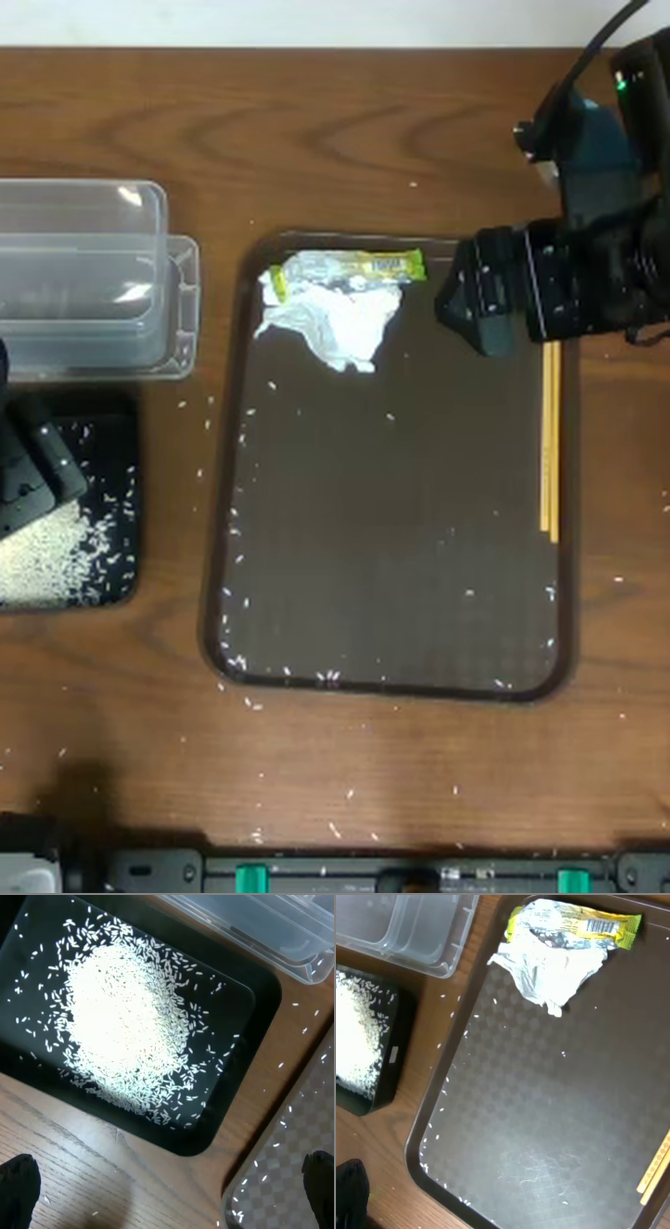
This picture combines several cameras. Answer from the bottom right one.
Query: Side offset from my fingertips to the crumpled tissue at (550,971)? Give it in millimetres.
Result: Right 33 millimetres
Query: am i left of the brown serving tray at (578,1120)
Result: Yes
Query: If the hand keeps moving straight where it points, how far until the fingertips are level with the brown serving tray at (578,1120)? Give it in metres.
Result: 0.222 metres
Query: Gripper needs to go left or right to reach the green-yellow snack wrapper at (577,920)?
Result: Right
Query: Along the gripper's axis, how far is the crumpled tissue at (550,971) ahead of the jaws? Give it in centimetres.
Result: 27.7 centimetres
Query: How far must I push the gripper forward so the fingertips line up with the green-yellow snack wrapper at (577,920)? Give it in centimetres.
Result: 27.4 centimetres
